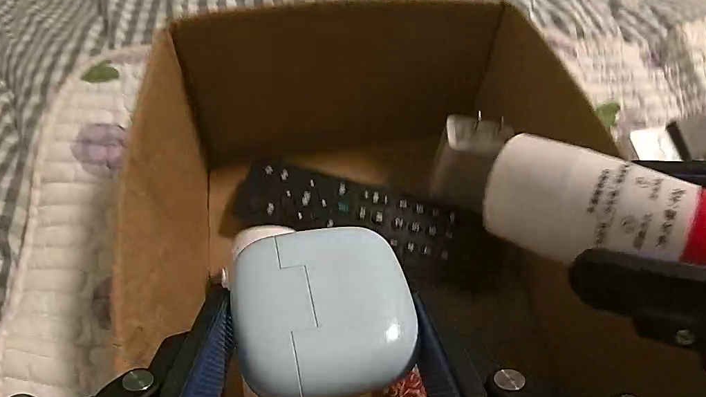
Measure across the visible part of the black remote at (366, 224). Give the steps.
Physical size ~ 14.8 cm
Endpoints: (239, 189), (493, 260)
Size in pixels = sqrt((493 - 239)**2 + (260 - 189)**2) = 264 px
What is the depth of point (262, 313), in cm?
9.9
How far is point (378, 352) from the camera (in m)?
0.094
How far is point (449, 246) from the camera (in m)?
0.217
